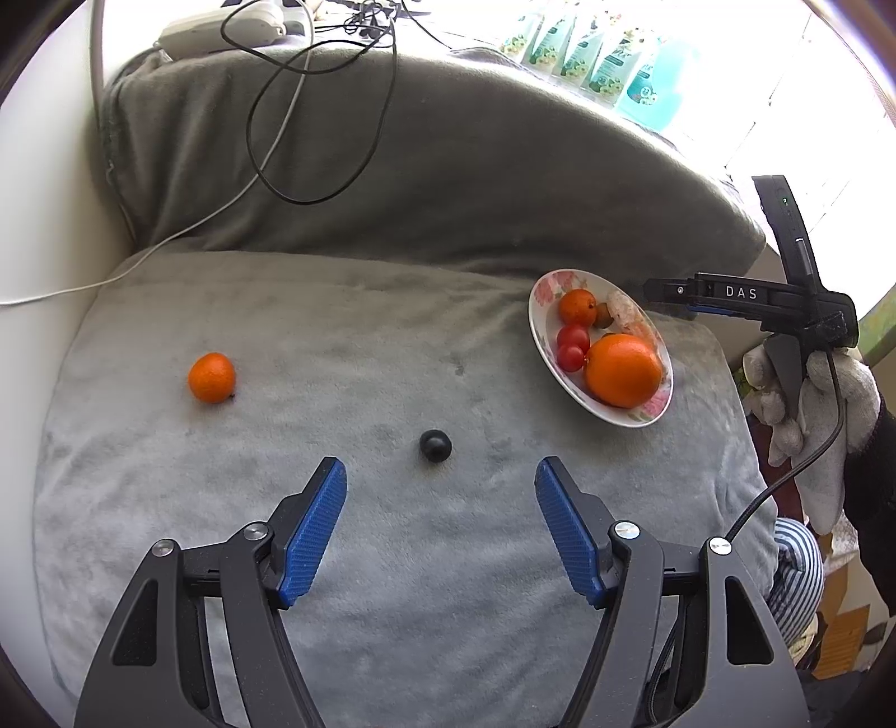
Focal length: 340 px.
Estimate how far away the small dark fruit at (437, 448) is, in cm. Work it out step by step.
Actual size ≈ 2.4 cm
Endpoints: (422, 433), (447, 458)
Size in pixels = √((447 - 422)² + (458 - 433)²) = 35 px
Distance = focal length × actual size / size in pixels = 340 × 2.4 / 35 = 23.3 cm
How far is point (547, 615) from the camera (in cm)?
19.2
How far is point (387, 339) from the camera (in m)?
0.28
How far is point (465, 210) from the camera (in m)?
0.31
